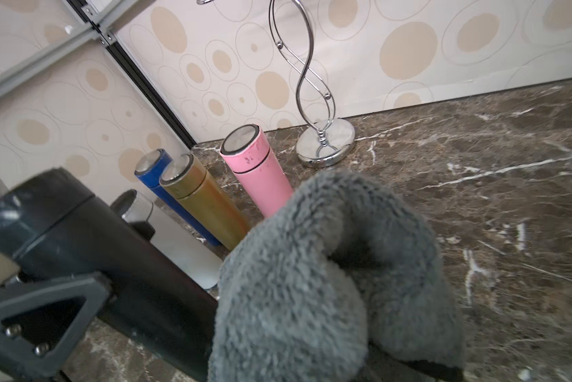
Question: how wide is the thermos lid at [185, 172], more than 0.14 meters?
Answer: nope

Question: what is distance of the pink flask at [246, 150] to the camera
Report lengths in metres. Leave out the unit.
Answer: 0.279

Question: Find the distance between the thermos lid at [185, 172] and the pink flask at [246, 150]. Report lengths in metres. Leave out the unit.
Answer: 0.097

